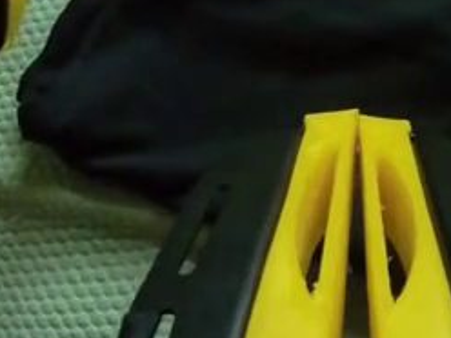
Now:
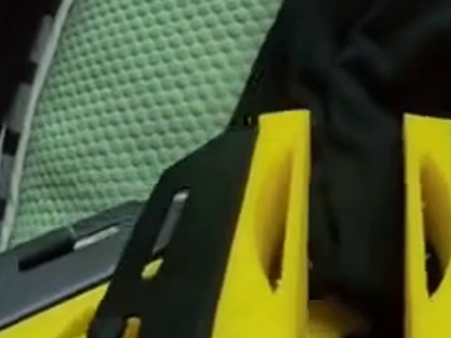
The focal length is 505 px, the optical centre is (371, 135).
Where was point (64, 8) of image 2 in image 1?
out of view
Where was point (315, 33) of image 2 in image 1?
out of view
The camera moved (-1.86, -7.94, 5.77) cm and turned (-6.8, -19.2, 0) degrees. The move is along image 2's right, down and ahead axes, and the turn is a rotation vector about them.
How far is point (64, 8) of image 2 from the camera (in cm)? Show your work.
Match in image 1: out of view, so can't triangulate
Depth by eye ≈ 23.5 cm
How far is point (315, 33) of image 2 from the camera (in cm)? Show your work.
Match in image 1: out of view, so can't triangulate
Depth by eye ≈ 18.0 cm
